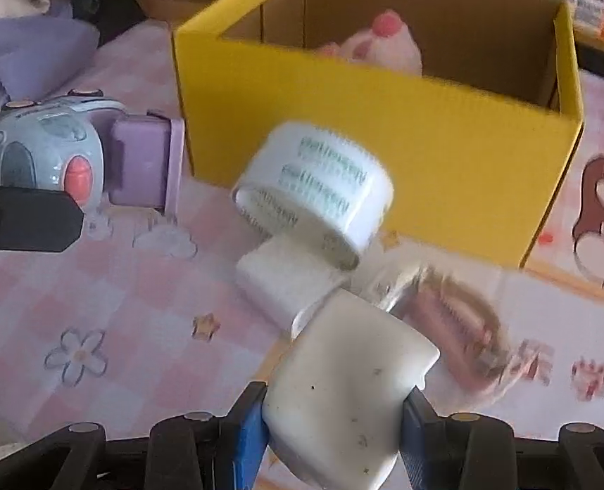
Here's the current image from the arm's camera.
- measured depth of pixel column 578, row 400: 26.2 cm
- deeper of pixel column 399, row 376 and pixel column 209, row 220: pixel column 209, row 220
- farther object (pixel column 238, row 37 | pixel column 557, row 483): pixel column 238, row 37
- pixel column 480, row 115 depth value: 25.7 cm
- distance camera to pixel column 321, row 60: 27.0 cm
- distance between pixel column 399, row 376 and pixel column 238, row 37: 31.1 cm
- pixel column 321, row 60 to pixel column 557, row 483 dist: 24.2 cm
